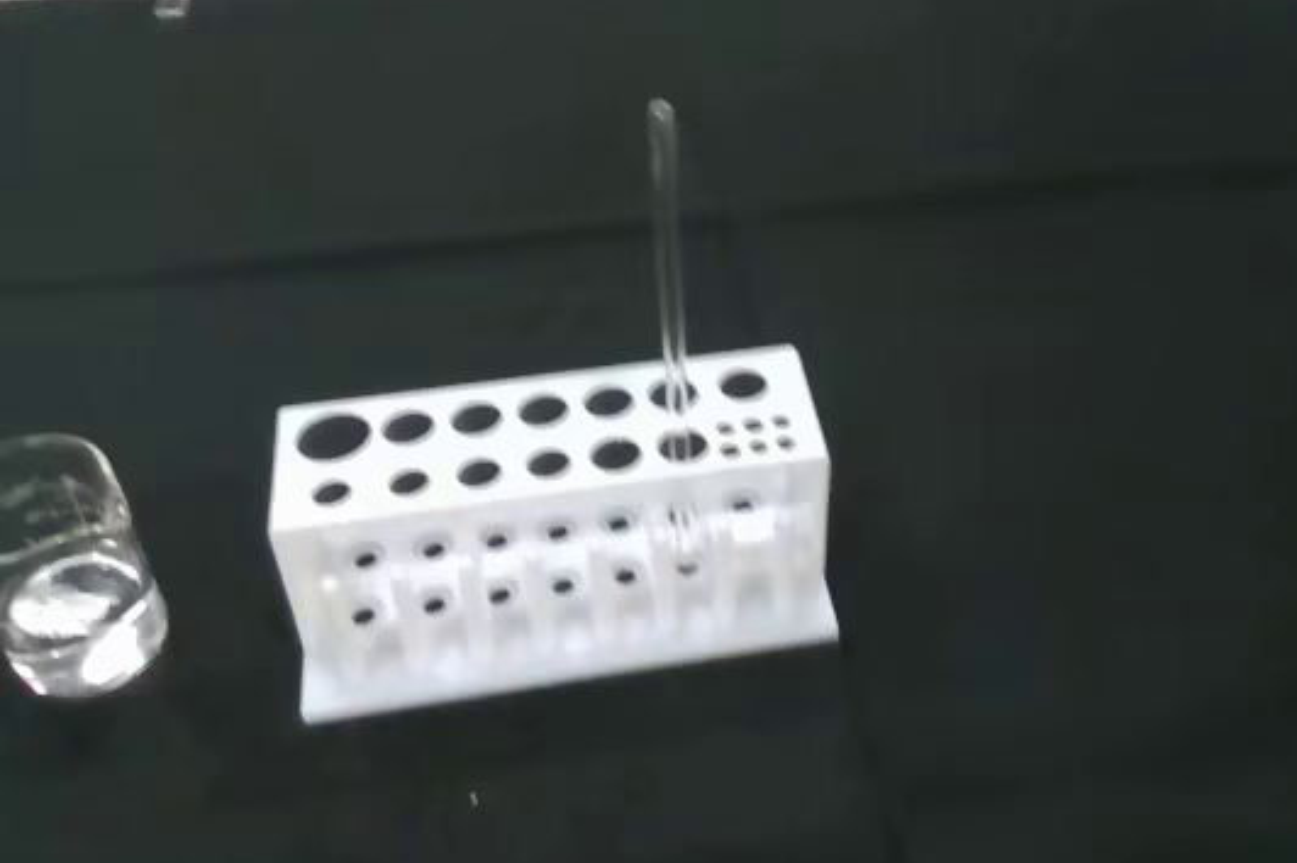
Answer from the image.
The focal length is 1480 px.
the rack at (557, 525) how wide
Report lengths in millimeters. Probably around 133 millimeters.
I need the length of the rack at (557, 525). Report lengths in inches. close to 9.1 inches
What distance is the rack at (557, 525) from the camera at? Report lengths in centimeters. 64.8 centimeters, roughly.
